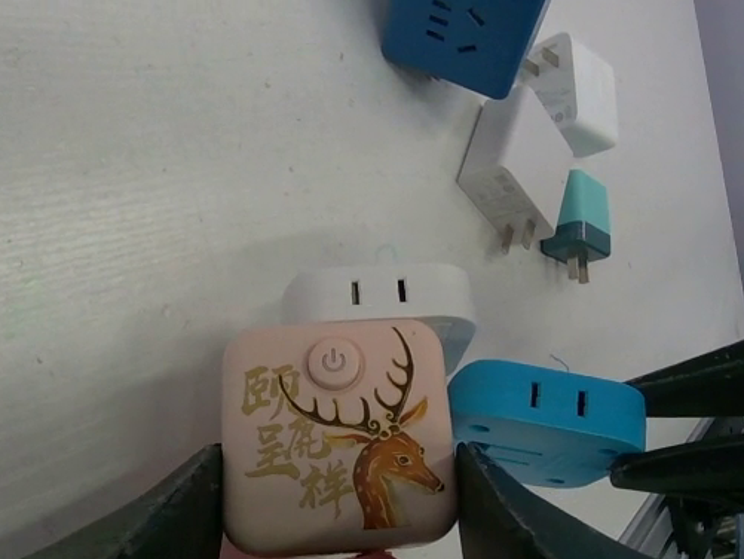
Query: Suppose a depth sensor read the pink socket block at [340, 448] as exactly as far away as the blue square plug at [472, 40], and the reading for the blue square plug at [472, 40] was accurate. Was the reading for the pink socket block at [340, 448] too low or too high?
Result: Too high.
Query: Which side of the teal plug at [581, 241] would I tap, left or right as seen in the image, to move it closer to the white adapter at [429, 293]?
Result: Right.
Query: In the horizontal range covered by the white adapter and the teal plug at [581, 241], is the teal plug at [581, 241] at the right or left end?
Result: Right.
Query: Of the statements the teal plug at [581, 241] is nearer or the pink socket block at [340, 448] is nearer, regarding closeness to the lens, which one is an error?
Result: The teal plug is nearer.
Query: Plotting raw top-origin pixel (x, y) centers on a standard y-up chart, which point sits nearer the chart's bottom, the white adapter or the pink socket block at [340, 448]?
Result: The white adapter.
